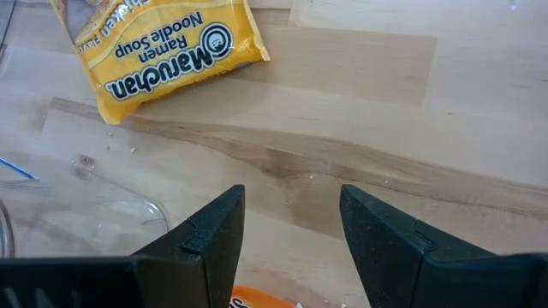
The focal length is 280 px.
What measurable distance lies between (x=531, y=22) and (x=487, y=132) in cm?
6.5

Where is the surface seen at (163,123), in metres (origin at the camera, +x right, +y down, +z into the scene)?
(-0.086, -0.023, 0.221)

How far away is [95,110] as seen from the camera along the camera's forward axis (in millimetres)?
246

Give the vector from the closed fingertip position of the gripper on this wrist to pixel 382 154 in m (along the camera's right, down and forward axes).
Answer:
(0.056, -0.018, 0.059)

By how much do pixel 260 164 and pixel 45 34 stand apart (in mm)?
273

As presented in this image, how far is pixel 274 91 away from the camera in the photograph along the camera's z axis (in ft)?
0.642

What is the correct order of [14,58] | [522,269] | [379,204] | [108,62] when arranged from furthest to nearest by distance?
[14,58] > [108,62] > [379,204] > [522,269]

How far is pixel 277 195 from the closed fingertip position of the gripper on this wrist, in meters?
0.078

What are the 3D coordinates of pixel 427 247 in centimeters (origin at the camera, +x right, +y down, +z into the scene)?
(3.4, 2.1, 6.0)

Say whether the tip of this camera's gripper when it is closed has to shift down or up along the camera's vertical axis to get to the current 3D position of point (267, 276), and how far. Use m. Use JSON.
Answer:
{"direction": "down", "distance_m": 0.062}

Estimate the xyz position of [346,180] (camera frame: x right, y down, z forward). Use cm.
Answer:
(4.6, 1.7, 17.3)

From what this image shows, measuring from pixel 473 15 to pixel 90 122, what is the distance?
29.9cm

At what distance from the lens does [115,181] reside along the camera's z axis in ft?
0.755

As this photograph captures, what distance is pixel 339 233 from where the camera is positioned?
171 millimetres

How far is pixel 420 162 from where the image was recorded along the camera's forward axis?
162mm

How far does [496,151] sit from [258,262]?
155mm

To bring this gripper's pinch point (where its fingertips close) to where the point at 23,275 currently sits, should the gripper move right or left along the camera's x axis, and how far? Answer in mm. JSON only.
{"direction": "left", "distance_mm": 42}

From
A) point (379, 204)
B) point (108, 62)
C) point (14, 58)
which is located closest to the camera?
point (379, 204)

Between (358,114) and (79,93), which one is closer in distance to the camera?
(358,114)

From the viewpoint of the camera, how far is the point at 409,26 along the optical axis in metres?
0.173

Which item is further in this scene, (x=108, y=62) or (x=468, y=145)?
(x=108, y=62)

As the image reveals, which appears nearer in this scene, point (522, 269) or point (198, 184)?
point (522, 269)

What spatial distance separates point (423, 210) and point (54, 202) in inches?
11.75

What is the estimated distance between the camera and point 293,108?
0.623 ft

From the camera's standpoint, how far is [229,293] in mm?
84

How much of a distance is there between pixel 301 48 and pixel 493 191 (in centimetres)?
14.3

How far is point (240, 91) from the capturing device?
0.204 m
